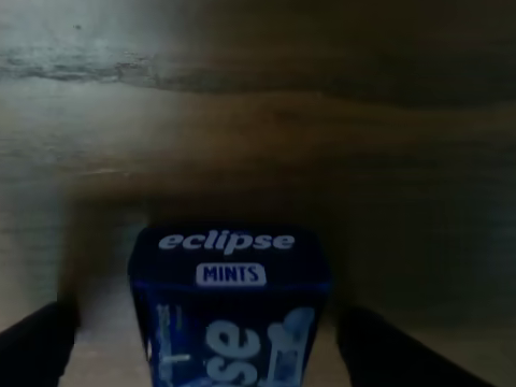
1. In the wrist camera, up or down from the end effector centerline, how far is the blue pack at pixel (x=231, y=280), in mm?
up: 29mm
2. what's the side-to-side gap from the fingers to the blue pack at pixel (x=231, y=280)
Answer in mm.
right: 4mm
